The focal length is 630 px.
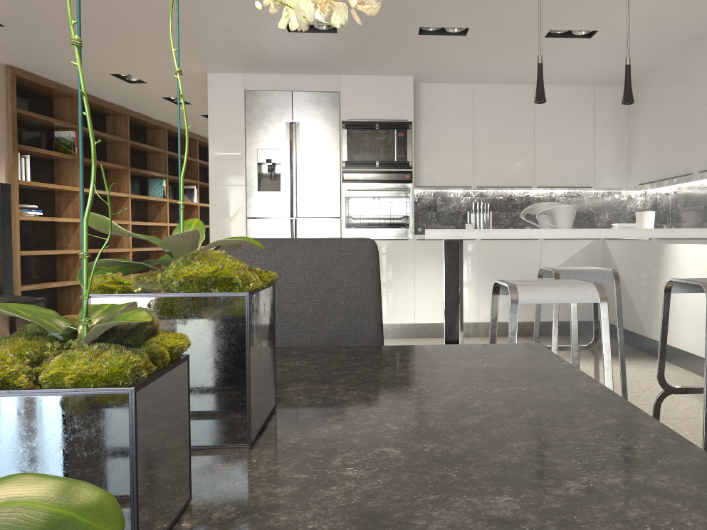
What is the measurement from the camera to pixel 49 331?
1.42ft

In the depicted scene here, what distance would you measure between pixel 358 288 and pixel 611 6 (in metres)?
3.52

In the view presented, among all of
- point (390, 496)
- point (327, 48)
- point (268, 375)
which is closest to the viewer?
point (390, 496)

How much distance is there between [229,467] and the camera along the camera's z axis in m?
0.57

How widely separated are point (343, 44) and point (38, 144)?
3.51 meters

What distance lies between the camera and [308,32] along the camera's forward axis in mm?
4711

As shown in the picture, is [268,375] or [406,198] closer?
[268,375]

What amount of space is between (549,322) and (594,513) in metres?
5.79

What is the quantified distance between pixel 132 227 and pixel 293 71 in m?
3.59

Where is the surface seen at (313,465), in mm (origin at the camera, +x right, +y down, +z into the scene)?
(-35, 178, 567)

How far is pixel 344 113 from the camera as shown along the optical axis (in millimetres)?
5912

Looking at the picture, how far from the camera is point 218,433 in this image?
619mm

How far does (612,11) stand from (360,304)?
3.62 metres

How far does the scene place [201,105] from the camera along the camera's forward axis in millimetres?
7416

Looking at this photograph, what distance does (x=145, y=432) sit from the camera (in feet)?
1.34

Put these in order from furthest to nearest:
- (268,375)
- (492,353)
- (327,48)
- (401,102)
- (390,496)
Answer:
(401,102), (327,48), (492,353), (268,375), (390,496)

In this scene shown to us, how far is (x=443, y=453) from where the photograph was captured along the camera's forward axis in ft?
1.91

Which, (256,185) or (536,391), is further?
(256,185)

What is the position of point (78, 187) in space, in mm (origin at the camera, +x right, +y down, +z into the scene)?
(-2810, -803, 6823)

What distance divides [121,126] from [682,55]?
611 centimetres

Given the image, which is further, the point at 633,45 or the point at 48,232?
the point at 48,232

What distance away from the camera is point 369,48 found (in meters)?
5.04

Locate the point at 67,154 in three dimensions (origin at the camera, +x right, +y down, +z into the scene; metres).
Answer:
(-2.87, -1.13, 6.72)
